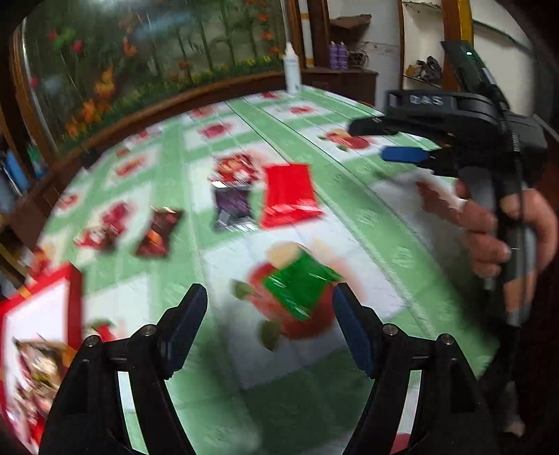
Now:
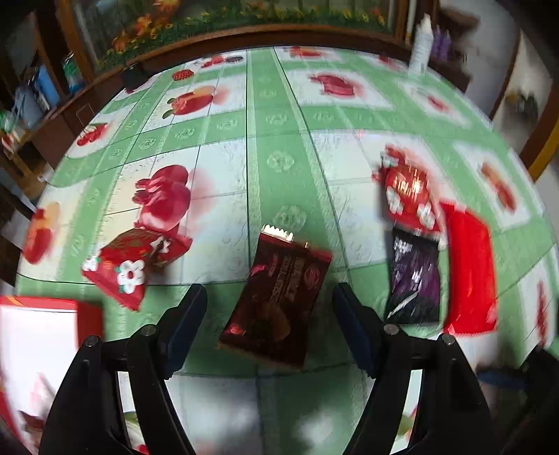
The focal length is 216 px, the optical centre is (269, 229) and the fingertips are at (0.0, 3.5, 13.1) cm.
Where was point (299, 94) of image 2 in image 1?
[187, 145]
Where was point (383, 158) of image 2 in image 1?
[219, 160]
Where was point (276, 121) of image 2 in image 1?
[169, 165]
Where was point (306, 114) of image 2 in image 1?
[187, 156]
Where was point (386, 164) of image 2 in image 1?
[220, 162]
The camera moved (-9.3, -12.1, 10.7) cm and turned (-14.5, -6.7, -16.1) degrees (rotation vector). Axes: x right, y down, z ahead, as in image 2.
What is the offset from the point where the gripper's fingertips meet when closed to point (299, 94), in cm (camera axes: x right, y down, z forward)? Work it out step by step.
Same point in image 1: (187, 145)
Lens distortion: too large to triangulate
Depth by eye ~ 23.3 cm
Right of the camera ~ 3.9 cm
Down from the camera ~ -17.1 cm
Offset = (right, down, depth) - fingertips = (3.9, -17.1, 23.3) - (0.0, 3.5, 13.1) = (3.9, -20.6, 10.2) cm
Between the fingers? no
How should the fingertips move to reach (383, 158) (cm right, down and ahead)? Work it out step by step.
Same point in image 1: (219, 160)
Lens distortion: too large to triangulate
Depth by eye ~ 14.5 cm
Right of the camera ~ 9.0 cm
Down from the camera ~ -5.5 cm
Offset = (right, down, depth) - fingertips = (9.0, -5.5, 14.5) - (0.0, 3.5, 13.1) = (9.0, -9.0, 1.4) cm
Between the fingers? no
